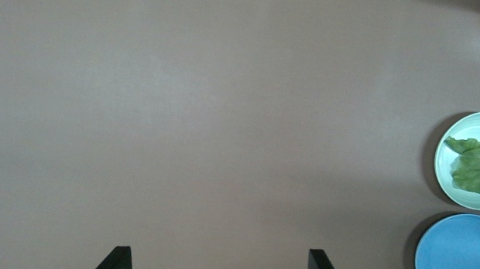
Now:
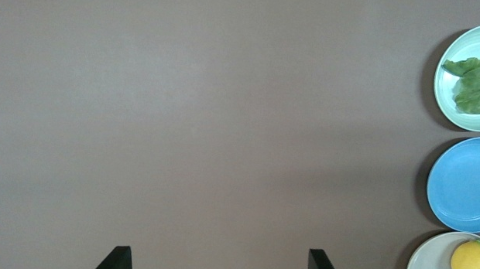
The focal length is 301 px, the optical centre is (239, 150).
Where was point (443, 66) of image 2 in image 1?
[445, 141]
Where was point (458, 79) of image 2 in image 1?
[458, 156]
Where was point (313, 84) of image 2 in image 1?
[322, 135]
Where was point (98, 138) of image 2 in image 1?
[105, 149]
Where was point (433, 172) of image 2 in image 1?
[423, 240]
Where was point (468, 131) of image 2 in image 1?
[460, 206]
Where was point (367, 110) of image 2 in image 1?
[369, 169]
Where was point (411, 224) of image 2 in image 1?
out of view
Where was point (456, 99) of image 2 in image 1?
[453, 174]
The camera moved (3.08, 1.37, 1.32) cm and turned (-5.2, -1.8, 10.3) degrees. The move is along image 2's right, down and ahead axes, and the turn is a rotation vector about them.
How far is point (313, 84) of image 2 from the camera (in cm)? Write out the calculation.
In image 1: (322, 135)
Lens distortion: small
Without the rotation = (322, 135) rotated by (5.2, 1.8, -10.3) degrees = (327, 91)
Disparity in x = 327 − 313 = 14 px
Pixels from centre = 327 − 239 = 88 px
Depth = (focal length × move right − pixels from centre × move ahead) / disparity = (301 × 3.08 − 88 × 1.32) / 14 = (927.08 − 116.16) / 14 = 810.92 / 14 = 57.9 cm
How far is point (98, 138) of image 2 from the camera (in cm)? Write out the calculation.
In image 1: (105, 149)
Lens distortion: small
Without the rotation = (105, 149) rotated by (5.2, 1.8, -10.3) degrees = (116, 145)
Disparity in x = 116 − 98 = 18 px
Pixels from centre = 116 − 239 = -123 px
Depth = (focal length × move right − pixels from centre × move ahead) / disparity = (301 × 3.08 − (-123) × 1.32) / 18 = (927.08 − (-162.36)) / 18 = 1089.44 / 18 = 60.5 cm
